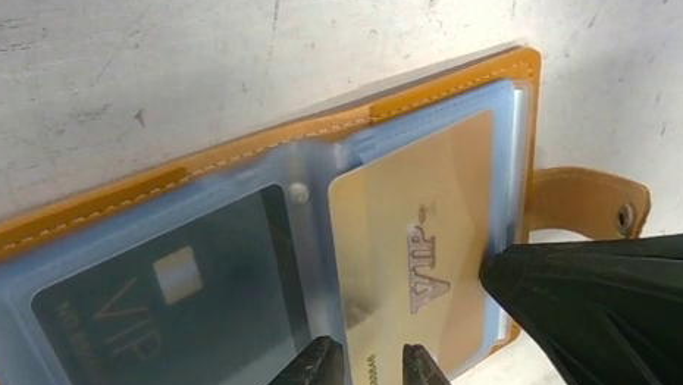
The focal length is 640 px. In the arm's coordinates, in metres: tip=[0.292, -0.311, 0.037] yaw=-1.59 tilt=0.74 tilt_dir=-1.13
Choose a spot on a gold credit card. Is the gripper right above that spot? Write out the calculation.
Gold credit card: pixel (410, 202)
Where the gripper would land: (333, 323)
Offset right in the picture ≈ 0.024 m
Offset up in the picture ≈ 0.026 m
Picture right, in the arm's axes = (cos(yaw), sin(yaw)) = (cos(-1.59), sin(-1.59)) = (-0.019, -1.000)
Picture up, in the arm's axes = (-sin(yaw), cos(yaw)) = (1.000, -0.019)
Move = offset right × picture right + offset up × picture up = 0.024 × (-0.019, -1.000) + 0.026 × (1.000, -0.019) = (0.026, -0.024) m
Target = tip + move = (0.292, -0.311) + (0.026, -0.024) = (0.318, -0.335) m
Distance to move = √(0.026² + (-0.024)²) = 0.035 m
Lined up (within 0.02 m)? 0.035 ≥ 0.02, so no
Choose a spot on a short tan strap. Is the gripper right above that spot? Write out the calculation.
Short tan strap: pixel (588, 202)
Where the gripper would land: (333, 323)
Offset right in the picture ≈ 0.083 m
Offset up in the picture ≈ 0.014 m
Picture right, in the arm's axes = (cos(yaw), sin(yaw)) = (cos(-1.59), sin(-1.59)) = (-0.019, -1.000)
Picture up, in the arm's axes = (-sin(yaw), cos(yaw)) = (1.000, -0.019)
Move = offset right × picture right + offset up × picture up = 0.083 × (-0.019, -1.000) + 0.014 × (1.000, -0.019) = (0.012, -0.083) m
Target = tip + move = (0.292, -0.311) + (0.012, -0.083) = (0.304, -0.394) m
Distance to move = √(0.012² + (-0.083)²) = 0.084 m
Lined up (within 0.02 m)? 0.084 ≥ 0.02, so no
